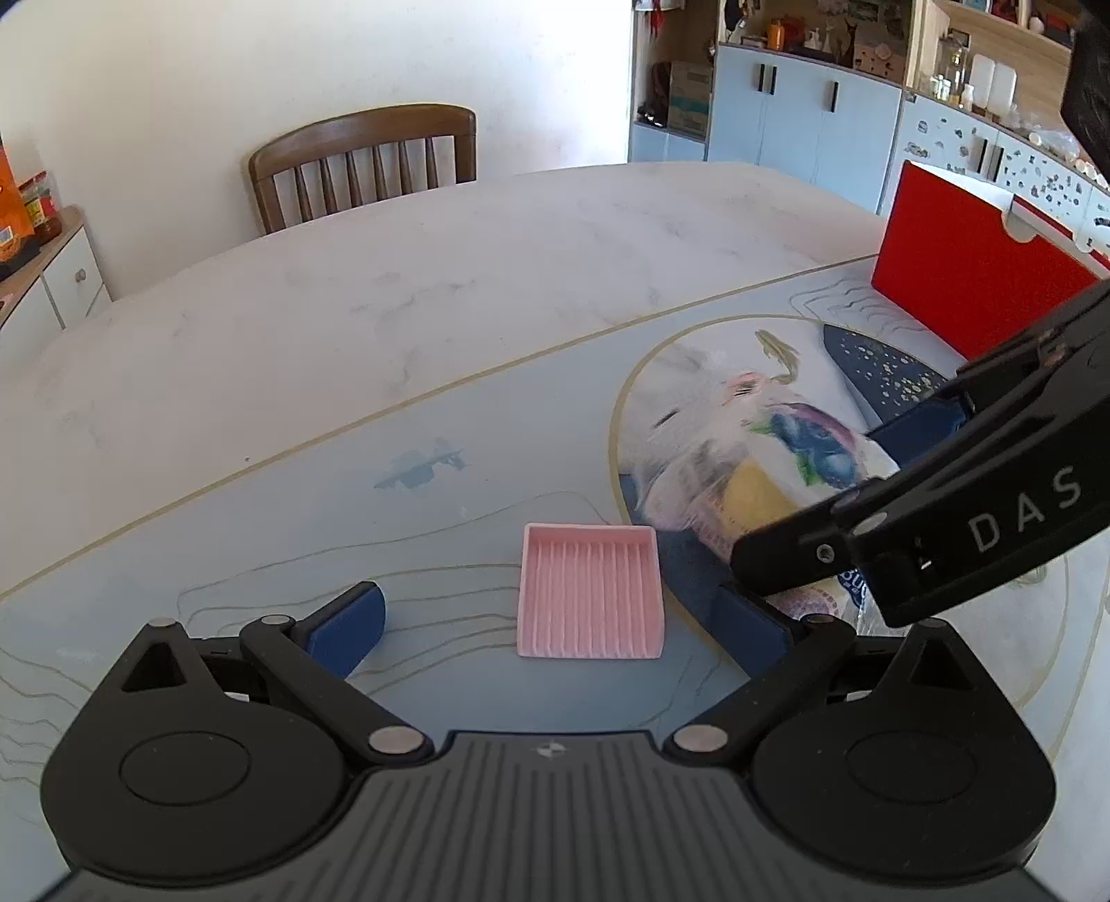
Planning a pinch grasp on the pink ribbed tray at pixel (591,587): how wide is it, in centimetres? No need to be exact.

about 4 centimetres

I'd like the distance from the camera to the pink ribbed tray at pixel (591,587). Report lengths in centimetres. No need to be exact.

about 15 centimetres

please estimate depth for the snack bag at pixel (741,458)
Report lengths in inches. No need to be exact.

about 5 inches

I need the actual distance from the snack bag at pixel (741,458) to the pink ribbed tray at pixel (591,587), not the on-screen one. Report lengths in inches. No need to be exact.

about 2 inches

